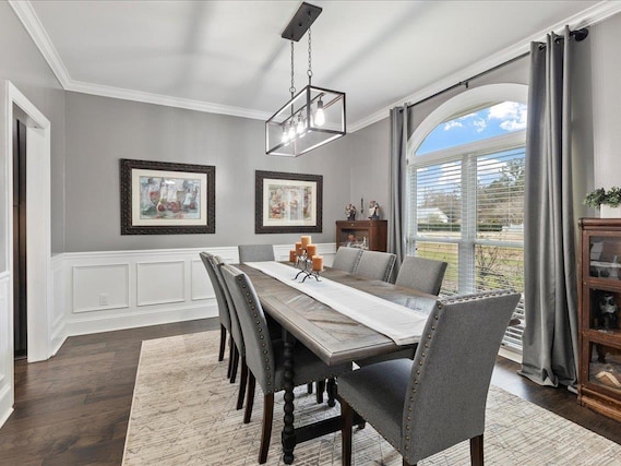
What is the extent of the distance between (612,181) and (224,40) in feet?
10.4

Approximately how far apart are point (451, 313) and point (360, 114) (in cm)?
421

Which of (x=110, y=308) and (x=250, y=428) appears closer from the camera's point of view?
(x=250, y=428)

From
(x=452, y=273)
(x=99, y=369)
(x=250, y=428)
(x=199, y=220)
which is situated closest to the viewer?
(x=250, y=428)

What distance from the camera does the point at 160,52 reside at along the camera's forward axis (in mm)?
3146

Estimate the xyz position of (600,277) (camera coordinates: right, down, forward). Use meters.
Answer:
(1.95, 0.30, 2.22)

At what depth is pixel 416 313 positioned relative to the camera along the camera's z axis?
175 centimetres

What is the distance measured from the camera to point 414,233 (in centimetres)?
431

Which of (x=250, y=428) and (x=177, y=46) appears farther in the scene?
(x=177, y=46)

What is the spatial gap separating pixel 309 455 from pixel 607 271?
2232 millimetres

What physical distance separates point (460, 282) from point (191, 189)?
343 centimetres

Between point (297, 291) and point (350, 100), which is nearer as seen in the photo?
point (297, 291)

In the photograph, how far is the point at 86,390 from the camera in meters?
2.64

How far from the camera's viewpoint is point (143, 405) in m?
2.39

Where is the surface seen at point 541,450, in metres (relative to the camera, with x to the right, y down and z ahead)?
(1.28, 1.20, 1.83)

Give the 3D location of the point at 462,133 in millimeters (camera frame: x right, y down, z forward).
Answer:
(1636, -1067, 3615)

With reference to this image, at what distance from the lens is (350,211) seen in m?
5.14

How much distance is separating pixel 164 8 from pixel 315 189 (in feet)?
10.2

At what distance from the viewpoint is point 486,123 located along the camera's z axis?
334 cm

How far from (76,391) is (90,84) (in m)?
3.16

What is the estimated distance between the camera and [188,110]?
14.6 feet

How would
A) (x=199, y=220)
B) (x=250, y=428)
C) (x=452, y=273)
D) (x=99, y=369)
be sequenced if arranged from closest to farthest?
(x=250, y=428), (x=99, y=369), (x=452, y=273), (x=199, y=220)

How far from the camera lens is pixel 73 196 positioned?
12.8 ft
